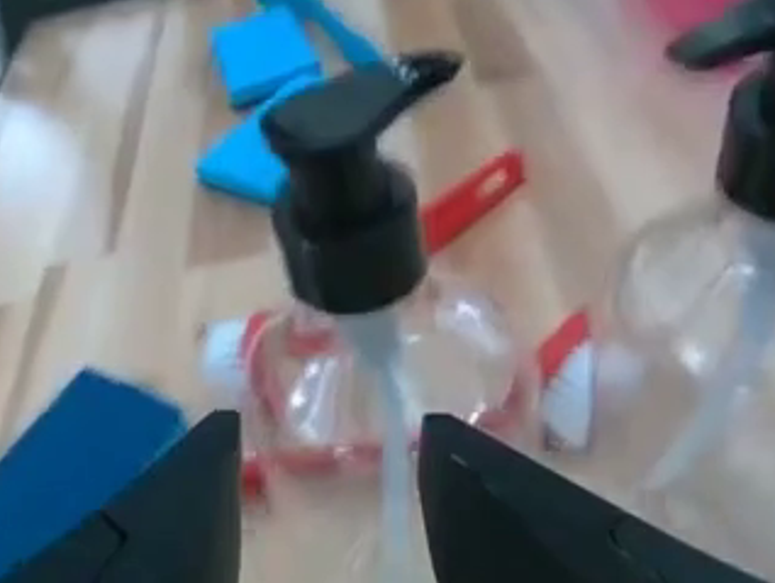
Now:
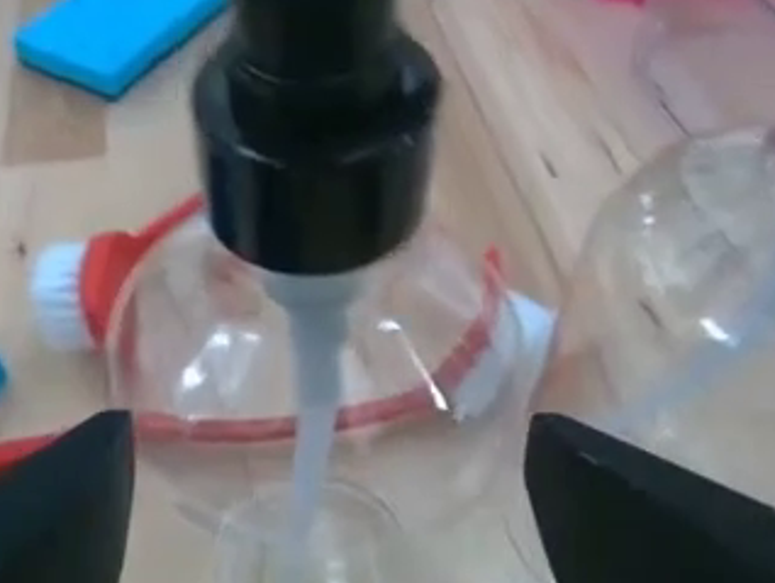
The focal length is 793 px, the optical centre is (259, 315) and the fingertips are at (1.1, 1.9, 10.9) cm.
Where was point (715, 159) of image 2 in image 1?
[674, 232]
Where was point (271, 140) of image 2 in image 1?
[319, 235]
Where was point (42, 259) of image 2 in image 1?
[214, 335]
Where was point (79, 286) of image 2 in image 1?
[240, 353]
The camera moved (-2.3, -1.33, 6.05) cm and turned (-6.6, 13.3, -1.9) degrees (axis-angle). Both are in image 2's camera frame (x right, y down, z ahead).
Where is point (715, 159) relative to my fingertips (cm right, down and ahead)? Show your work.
Match in image 1: (674, 232)
Lens distortion: small
Corrected for the turn = (674, 232) rotated by (6.6, -13.3, 1.9) degrees = (470, 159)
Shift in x = 470 - 715 = -245 px
Pixels from centre = 470 - 259 = 211 px
Depth = (focal length · move right - pixels from centre · move ahead) / shift = (793 · (-2.3) - 211 · 6.05) / (-245) = (-1823.9 - 1276.55) / (-245) = -3100.45 / (-245) = 12.7 cm
Right of the camera = (x - centre x) · depth / focal length = (715 - 259) · 12.7 / 793 = 7.3 cm
Down from the camera = (y - centre y) · depth / focal length = (159 - 315) · 12.7 / 793 = -2.5 cm
From the fingertips = (right, down, depth) - fingertips = (7.3, -2.5, 12.7) - (1.1, 1.9, 10.9) = (6.2, -4.4, 1.8) cm
Between the fingers? no
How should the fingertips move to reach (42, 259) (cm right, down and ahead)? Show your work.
Match in image 1: (214, 335)
Lens distortion: small
Corrected for the turn = (214, 335) rotated by (6.6, -13.3, 1.9) degrees = (24, 237)
Shift in y = 237 - 259 = -22 px
Pixels from centre = 237 - 315 = -78 px
Depth = (focal length · move down - pixels from centre · move ahead) / shift = (793 · (-1.33) - (-78) · 6.05) / (-22) = (-1054.69 - (-471.9)) / (-22) = -582.79 / (-22) = 26.5 cm
Right of the camera = (x - centre x) · depth / focal length = (42 - 259) · 26.5 / 793 = -7.3 cm
Down from the camera = (y - centre y) · depth / focal length = (259 - 315) · 26.5 / 793 = -1.9 cm
From the fingertips = (right, down, depth) - fingertips = (-7.3, -1.9, 26.5) - (1.1, 1.9, 10.9) = (-8.4, -3.8, 15.6) cm
Between the fingers? no
